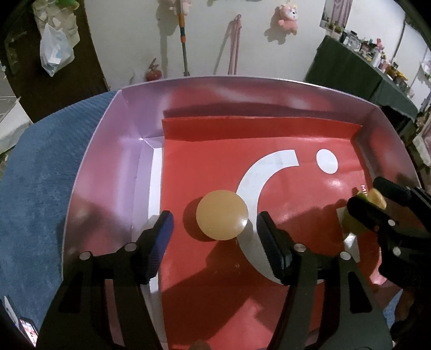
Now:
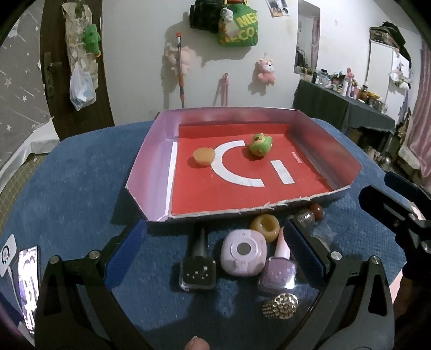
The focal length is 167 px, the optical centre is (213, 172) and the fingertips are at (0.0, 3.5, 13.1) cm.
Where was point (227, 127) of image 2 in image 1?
[262, 120]
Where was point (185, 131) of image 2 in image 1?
[177, 126]
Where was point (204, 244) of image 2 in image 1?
out of view
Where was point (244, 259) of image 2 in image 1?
out of view
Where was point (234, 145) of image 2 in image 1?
[279, 165]
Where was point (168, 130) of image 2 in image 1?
[141, 121]
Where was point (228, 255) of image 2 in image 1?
out of view
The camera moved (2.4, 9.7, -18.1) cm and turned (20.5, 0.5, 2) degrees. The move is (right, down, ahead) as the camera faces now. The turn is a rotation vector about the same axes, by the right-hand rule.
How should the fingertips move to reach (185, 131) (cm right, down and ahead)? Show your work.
Match in image 1: (177, 126)
Lens distortion: small
Without the rotation = (177, 126) rotated by (-20.5, -0.5, -2) degrees = (176, 188)
Parallax in y = 188 - 131 = 57 px
Pixels from centre = 188 - 172 = 16 px
Depth = (focal length * move down - pixels from centre * move ahead) / parallax = (167 * 9.7 - 16 * (-18.1)) / 57 = (1619.9 - (-289.6)) / 57 = 1909.5 / 57 = 33.5 cm
Right of the camera ~ -5.9 cm
Down from the camera ~ -8.5 cm
From the fingertips = (right, down, depth) - fingertips = (-5.9, -8.5, 33.5) - (0.0, 3.5, 13.1) = (-5.9, -12.0, 20.4) cm
Between the fingers? no
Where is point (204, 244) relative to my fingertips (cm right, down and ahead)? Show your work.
Match in image 1: out of view, so can't triangulate
Estimated depth ~ 16.2 cm
Right of the camera ~ -1.0 cm
Down from the camera ~ 7.6 cm
From the fingertips = (right, down, depth) - fingertips = (-1.0, 7.6, 16.2) - (0.0, 3.5, 13.1) = (-1.0, 4.1, 3.1) cm
Between the fingers? no
